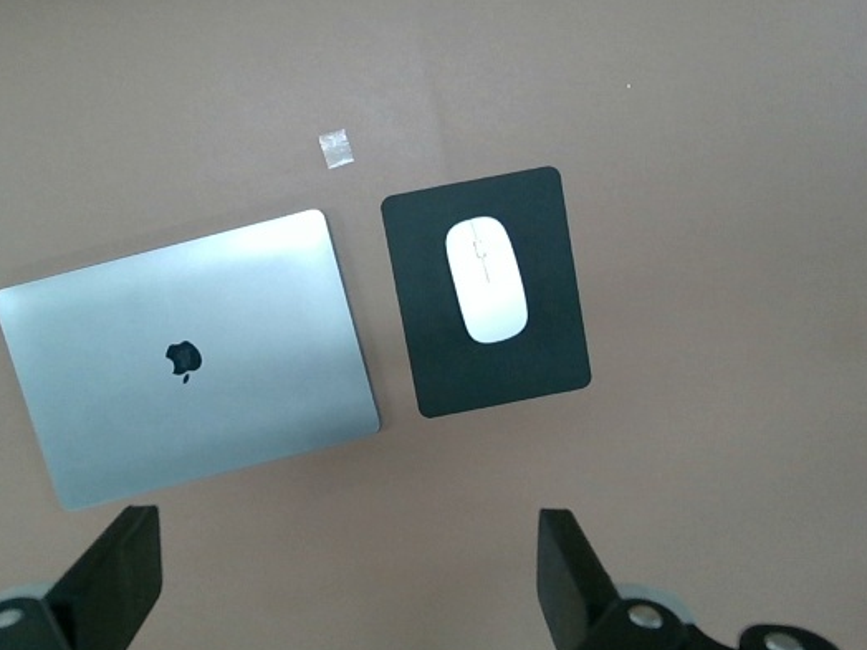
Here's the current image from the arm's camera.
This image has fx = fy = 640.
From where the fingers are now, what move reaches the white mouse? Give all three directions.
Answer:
Roughly 9.2 centimetres to the right, 4.0 centimetres up and 41.8 centimetres forward.
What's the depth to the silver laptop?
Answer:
56.9 centimetres.
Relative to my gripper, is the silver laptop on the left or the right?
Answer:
From what I can see, left.
